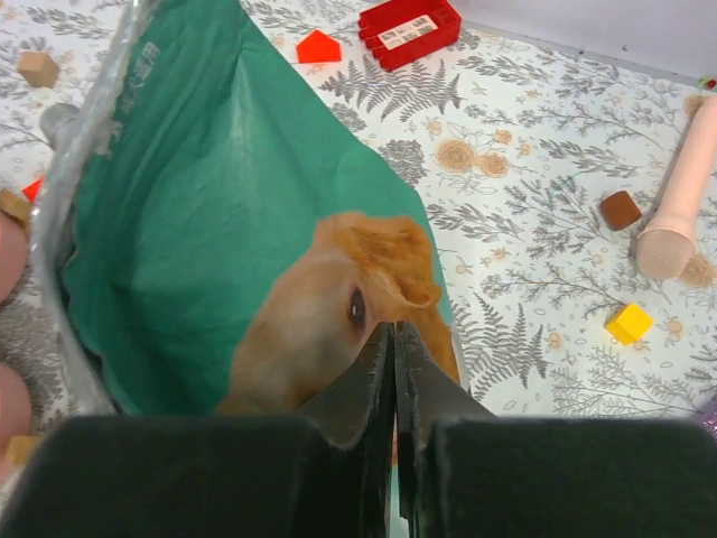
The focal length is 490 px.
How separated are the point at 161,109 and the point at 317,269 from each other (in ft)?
0.187

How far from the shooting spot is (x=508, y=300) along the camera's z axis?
0.446 meters

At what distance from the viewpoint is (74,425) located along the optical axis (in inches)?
1.38

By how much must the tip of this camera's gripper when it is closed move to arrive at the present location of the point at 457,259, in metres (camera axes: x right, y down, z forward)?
(0.085, -0.029, 0.315)

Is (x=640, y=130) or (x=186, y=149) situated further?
(x=640, y=130)

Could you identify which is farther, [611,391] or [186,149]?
[611,391]

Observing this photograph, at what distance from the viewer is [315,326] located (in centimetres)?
14.3

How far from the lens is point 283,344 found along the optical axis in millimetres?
139

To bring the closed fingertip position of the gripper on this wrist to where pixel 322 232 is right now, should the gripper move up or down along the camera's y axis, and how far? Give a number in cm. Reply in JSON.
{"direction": "up", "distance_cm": 3.1}

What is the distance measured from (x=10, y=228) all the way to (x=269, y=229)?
420mm

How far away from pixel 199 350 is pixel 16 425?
0.356 meters

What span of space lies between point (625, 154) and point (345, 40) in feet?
1.119

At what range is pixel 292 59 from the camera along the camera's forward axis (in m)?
0.559

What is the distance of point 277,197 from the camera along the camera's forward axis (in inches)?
5.39

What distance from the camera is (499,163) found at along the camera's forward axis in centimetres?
50.1

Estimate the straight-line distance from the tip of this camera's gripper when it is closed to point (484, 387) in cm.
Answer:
30.0

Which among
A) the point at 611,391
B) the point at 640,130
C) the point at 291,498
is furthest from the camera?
the point at 640,130

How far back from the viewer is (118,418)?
35mm

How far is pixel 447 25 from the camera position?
53.4 centimetres

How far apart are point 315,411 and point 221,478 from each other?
5.1 cm

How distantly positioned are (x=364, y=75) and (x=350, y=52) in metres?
0.039

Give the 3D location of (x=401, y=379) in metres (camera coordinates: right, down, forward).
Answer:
(0.009, 0.022, 0.098)

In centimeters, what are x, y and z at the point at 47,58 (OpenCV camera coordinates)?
(-33.1, -22.4, 54.4)

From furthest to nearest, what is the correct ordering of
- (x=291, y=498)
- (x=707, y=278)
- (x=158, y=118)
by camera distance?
1. (x=707, y=278)
2. (x=158, y=118)
3. (x=291, y=498)

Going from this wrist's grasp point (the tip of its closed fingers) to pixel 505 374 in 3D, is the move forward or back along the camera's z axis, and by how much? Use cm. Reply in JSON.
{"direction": "forward", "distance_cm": 27.3}

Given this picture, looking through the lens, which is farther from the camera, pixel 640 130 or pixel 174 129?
pixel 640 130

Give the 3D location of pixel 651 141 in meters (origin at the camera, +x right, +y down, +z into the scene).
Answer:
(0.321, -0.139, 0.504)
